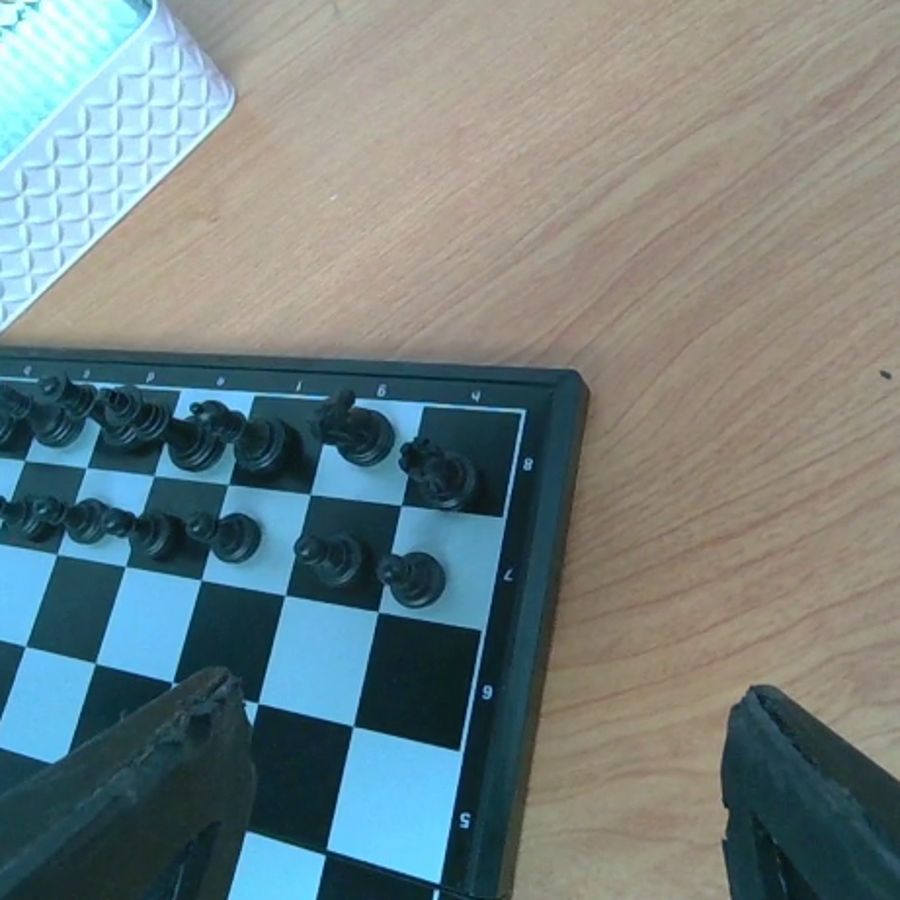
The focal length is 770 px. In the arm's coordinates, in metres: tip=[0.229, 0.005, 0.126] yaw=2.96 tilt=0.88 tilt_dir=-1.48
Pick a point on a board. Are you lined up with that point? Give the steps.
Board: at (8, 645)
Going straight down, the gripper lands at: (636, 721)
Error right in the picture ≈ -0.206 m
Error up in the picture ≈ 0.024 m
Picture right, in the arm's axes = (cos(yaw), sin(yaw)) = (cos(2.96), sin(2.96)) = (-0.984, 0.181)
Picture up, in the arm's axes = (-sin(yaw), cos(yaw)) = (-0.181, -0.984)
Move = error right · picture right + error up · picture up = -0.206 · (-0.984, 0.181) + 0.024 · (-0.181, -0.984) = (0.198, -0.061) m
Goal = tip + move = (0.229, 0.005) + (0.198, -0.061) = (0.427, -0.056) m
Distance to move = √(0.198² + (-0.061)²) = 0.207 m
Lined up (within 0.02 m)? 0.207 ≥ 0.02, so no
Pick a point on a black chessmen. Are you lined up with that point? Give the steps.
Black chessmen: at (412, 576)
Going straight down, the gripper lands at: (636, 721)
Error right in the picture ≈ -0.053 m
Error up in the picture ≈ 0.037 m
Picture right, in the arm's axes = (cos(yaw), sin(yaw)) = (cos(2.96), sin(2.96)) = (-0.984, 0.181)
Picture up, in the arm's axes = (-sin(yaw), cos(yaw)) = (-0.181, -0.984)
Move = error right · picture right + error up · picture up = -0.053 · (-0.984, 0.181) + 0.037 · (-0.181, -0.984) = (0.045, -0.046) m
Goal = tip + move = (0.229, 0.005) + (0.045, -0.046) = (0.274, -0.041) m
Distance to move = √(0.045² + (-0.046)²) = 0.064 m
Lined up (within 0.02 m)? 0.064 ≥ 0.02, so no
